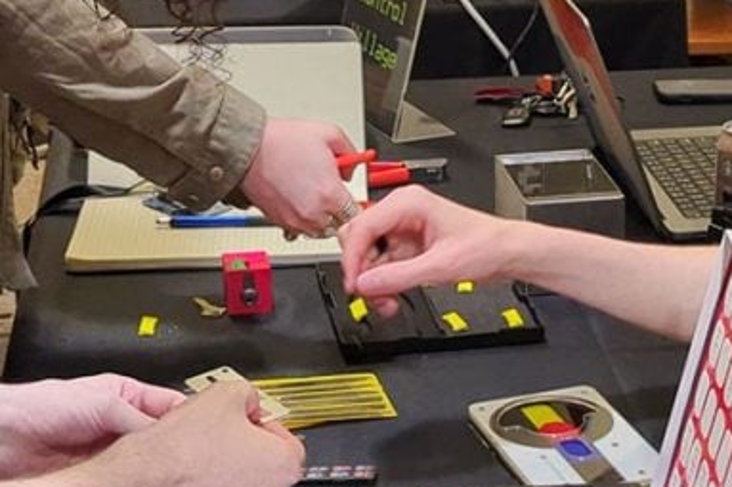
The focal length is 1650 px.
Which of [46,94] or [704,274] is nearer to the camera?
[704,274]

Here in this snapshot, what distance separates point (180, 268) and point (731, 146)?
1.95ft

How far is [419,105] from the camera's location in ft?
7.40

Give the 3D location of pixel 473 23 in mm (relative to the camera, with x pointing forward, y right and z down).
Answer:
(2600, 169, -348)

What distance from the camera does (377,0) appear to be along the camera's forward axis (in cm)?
220

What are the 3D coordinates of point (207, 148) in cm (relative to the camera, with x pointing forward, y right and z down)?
(178, -17, -10)

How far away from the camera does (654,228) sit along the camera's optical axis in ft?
5.83

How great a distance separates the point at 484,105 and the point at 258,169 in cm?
57

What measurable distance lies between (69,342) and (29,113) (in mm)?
583

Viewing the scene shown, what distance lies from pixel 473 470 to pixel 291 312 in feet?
1.23

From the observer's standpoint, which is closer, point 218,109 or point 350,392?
point 350,392

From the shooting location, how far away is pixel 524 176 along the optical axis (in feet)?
5.69

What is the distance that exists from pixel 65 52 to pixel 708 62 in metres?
1.87

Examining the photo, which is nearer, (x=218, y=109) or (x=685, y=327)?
(x=685, y=327)

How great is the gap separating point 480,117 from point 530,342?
70 cm

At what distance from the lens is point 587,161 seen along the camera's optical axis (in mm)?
1777

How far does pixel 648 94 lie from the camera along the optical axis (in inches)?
89.9

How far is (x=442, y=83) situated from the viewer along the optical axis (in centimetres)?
236

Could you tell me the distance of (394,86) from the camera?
2.13 m

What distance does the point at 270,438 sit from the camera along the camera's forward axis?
119 centimetres

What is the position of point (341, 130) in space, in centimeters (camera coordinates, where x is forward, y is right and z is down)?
(188, -3, -13)
